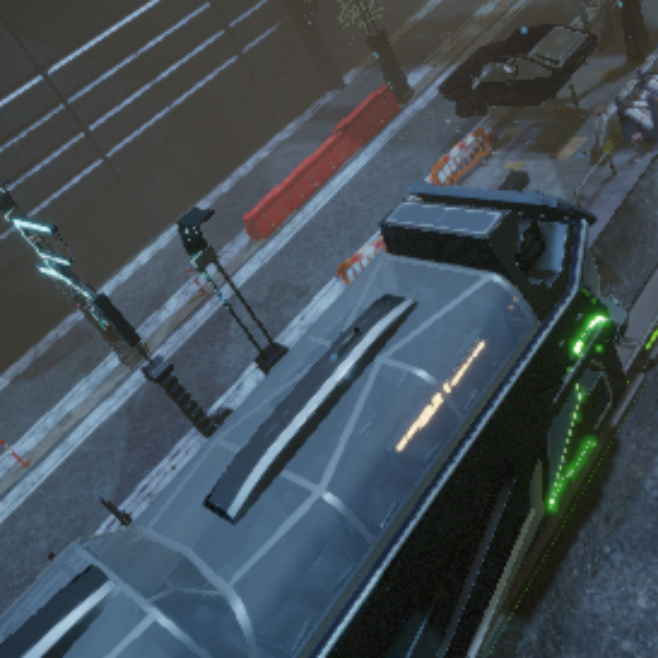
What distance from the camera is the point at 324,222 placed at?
850 inches

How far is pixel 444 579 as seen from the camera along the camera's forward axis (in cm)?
947

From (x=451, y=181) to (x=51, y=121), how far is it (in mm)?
11602

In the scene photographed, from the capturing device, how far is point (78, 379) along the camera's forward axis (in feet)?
69.8

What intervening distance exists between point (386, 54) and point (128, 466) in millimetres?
14699

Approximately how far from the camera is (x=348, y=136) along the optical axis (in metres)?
23.7

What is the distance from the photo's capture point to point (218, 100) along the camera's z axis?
85.2 ft

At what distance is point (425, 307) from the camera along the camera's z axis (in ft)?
36.7

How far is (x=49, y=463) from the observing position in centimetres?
1904

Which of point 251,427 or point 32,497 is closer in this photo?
point 251,427

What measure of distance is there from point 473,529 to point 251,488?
295cm

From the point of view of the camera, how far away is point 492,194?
33.3 feet

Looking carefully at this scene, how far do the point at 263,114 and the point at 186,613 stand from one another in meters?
20.6

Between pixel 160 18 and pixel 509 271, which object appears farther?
pixel 160 18

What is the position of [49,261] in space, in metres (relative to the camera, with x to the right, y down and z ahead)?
(-4.08, -1.07, 12.09)

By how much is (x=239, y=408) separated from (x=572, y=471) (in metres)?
7.86

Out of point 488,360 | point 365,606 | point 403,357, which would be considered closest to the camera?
point 365,606

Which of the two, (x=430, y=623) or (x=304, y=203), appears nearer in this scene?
(x=430, y=623)

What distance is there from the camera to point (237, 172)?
88.1ft

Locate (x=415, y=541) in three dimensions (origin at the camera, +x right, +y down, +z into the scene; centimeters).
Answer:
(103, 236, 883)

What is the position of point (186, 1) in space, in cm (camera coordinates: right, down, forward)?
(-437, -1047, 2450)

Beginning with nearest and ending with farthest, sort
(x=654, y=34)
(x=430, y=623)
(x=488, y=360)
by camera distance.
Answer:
1. (x=430, y=623)
2. (x=488, y=360)
3. (x=654, y=34)

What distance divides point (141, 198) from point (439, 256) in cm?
1687
